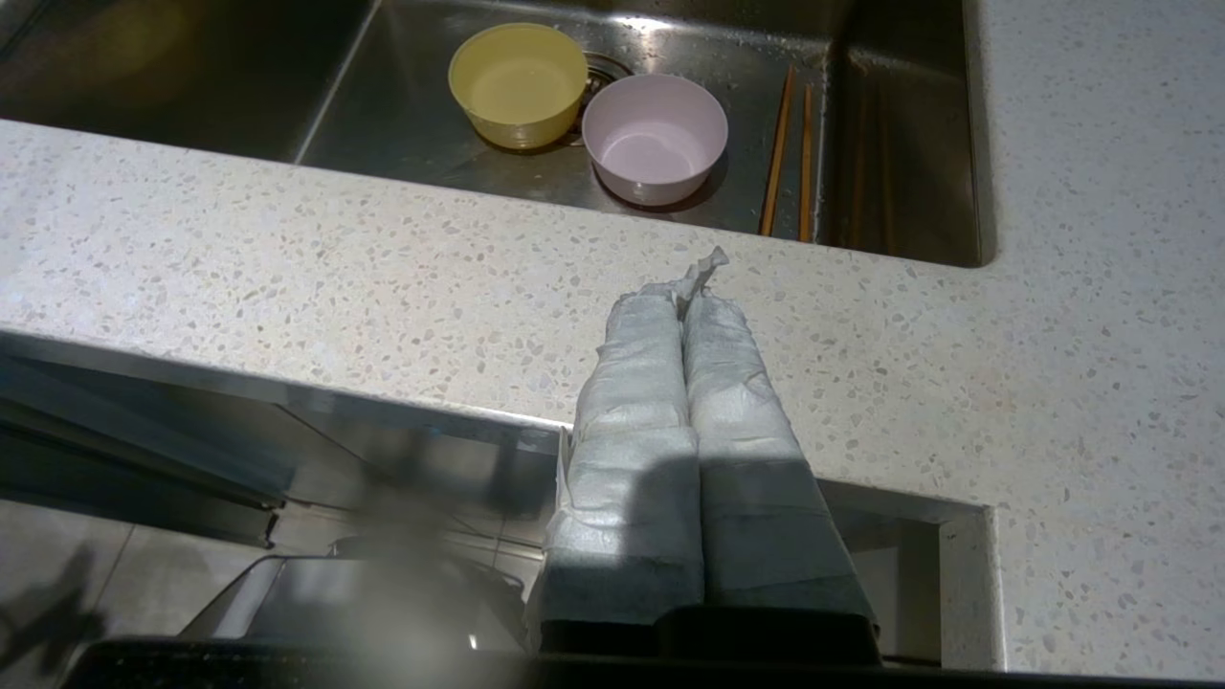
1. how wide would u say the pink bowl at (653, 121) is
A: 511 mm B: 57 mm C: 118 mm D: 246 mm
C
2. Estimate the distance from the camera to the pink bowl at (653, 121).
A: 922 mm B: 546 mm
B
3. Distance, the pink bowl at (653, 121) to the yellow bowl at (517, 75)?
A: 250 mm B: 132 mm
B
4. Estimate how far from the lens the yellow bowl at (517, 75) is.
A: 298 mm B: 559 mm
B
